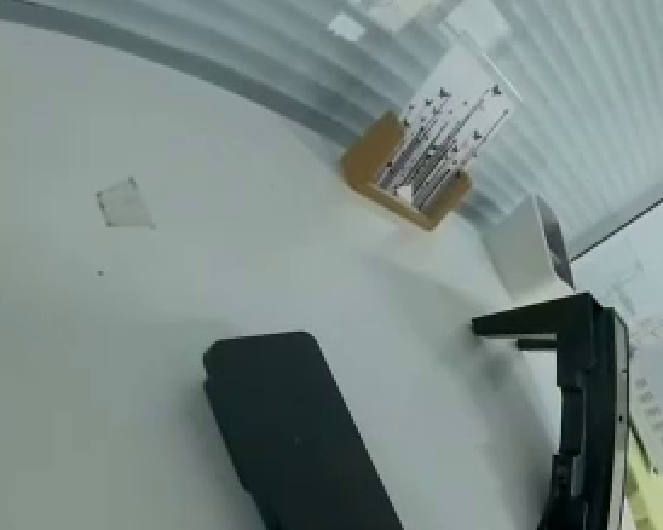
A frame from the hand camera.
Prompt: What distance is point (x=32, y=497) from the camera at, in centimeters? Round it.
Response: 7

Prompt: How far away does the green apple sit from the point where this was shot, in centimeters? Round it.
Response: not in view

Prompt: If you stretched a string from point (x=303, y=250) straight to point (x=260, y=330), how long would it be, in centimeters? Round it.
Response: 7

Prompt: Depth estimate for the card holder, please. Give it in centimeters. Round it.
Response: 31

